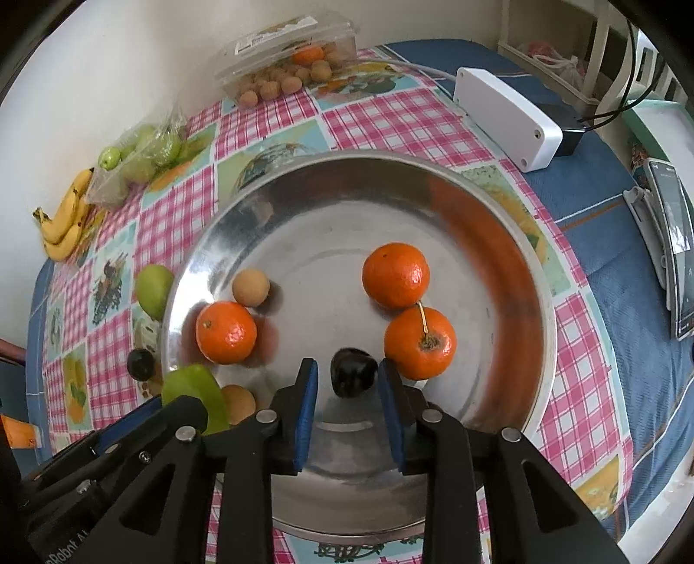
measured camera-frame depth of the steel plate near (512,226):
12.1 cm
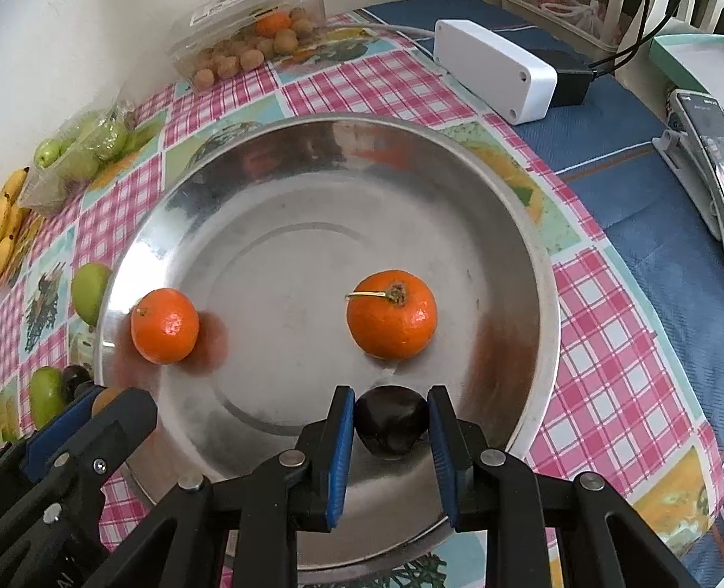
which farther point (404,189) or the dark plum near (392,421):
point (404,189)
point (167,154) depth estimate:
24.9 cm
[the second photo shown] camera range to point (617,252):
14.8 cm
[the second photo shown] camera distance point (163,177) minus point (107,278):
6.2 cm
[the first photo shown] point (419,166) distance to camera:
14.5 cm
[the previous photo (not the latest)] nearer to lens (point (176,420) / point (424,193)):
point (176,420)
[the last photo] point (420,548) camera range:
8.7 cm
